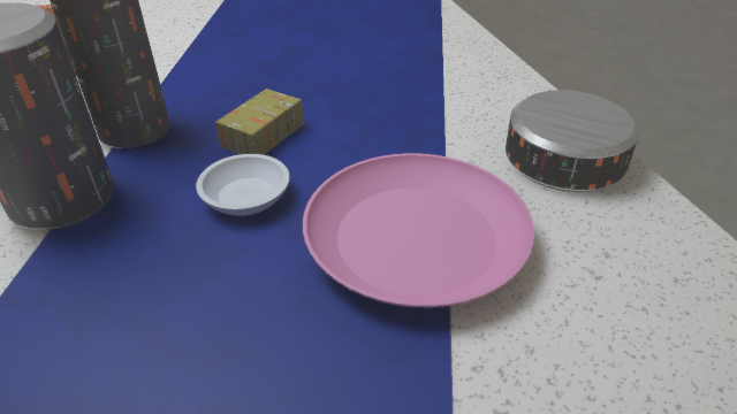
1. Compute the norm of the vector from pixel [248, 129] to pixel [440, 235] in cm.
16
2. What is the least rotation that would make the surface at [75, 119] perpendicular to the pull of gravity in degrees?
90
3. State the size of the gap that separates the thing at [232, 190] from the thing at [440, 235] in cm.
2
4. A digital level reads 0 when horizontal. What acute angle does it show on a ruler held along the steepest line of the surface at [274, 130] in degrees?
90
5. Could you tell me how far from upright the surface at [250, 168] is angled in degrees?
38
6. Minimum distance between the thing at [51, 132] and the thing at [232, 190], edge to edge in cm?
6
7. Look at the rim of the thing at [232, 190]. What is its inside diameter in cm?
5
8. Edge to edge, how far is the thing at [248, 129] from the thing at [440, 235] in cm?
7
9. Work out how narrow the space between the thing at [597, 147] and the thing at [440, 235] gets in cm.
3
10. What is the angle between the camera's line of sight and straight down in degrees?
50
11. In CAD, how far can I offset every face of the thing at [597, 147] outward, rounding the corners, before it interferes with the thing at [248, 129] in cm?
16
